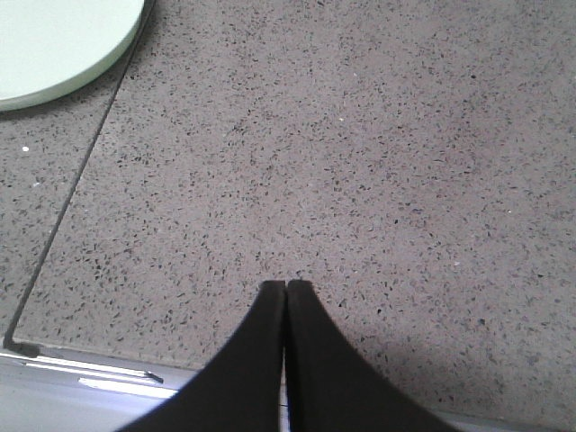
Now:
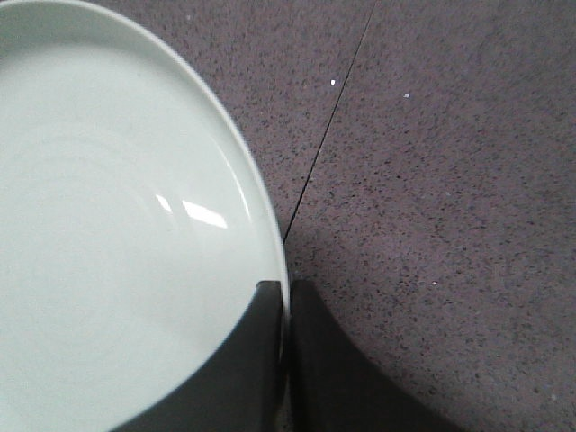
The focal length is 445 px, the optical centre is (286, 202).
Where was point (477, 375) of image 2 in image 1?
[310, 69]
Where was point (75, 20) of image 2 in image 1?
out of view
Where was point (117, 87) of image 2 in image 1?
out of view
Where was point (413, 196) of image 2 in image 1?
out of view
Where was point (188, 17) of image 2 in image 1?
out of view
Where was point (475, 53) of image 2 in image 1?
out of view
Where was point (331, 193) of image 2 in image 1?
out of view
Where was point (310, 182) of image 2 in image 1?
out of view
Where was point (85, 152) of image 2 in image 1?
out of view
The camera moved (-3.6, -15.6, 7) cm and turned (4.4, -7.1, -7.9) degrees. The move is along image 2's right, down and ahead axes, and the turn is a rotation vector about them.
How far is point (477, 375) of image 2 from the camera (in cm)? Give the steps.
Match in image 1: (310, 69)
Lens distortion: small
Without the rotation = (310, 69) rotated by (-4.4, 7.1, 7.9) degrees = (381, 112)
Shift in y = 112 − 375 = -263 px
Pixels from centre = 112 − 202 = -90 px
Depth = (focal length × move down − pixels from centre × move ahead) ÷ shift = (445 × (-15.6) − (-90) × 7) ÷ (-263) = (-6942 − (-630)) ÷ (-263) = -6312 ÷ (-263) = 24.0 cm
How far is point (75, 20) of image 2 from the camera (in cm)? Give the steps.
Match in image 1: out of view, so can't triangulate
Estimated depth ≈ 14.1 cm
